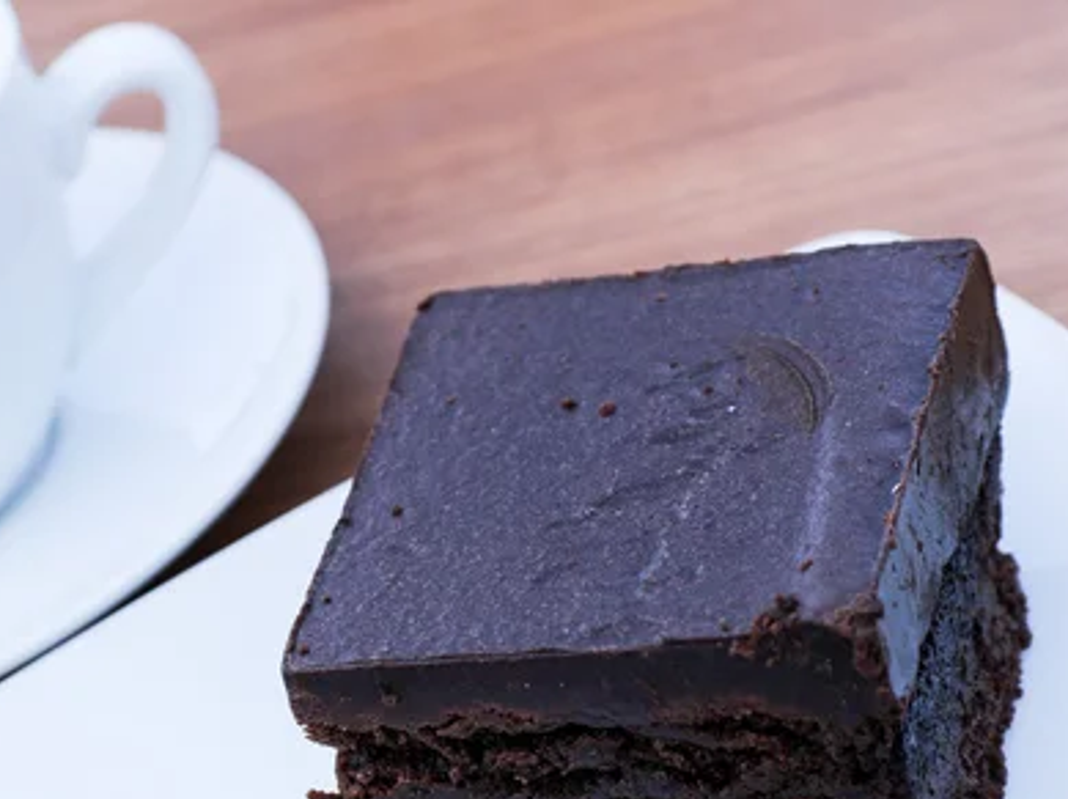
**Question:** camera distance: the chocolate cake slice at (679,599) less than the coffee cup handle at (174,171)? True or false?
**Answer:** true

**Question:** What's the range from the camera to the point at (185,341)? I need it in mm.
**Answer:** 422 mm

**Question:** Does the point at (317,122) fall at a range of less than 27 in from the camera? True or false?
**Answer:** true

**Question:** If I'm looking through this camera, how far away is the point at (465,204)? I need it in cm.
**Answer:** 44.6 cm

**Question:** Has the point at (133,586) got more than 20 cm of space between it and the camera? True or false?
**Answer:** true

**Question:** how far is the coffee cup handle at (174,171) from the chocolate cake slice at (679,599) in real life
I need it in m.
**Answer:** 0.128 m

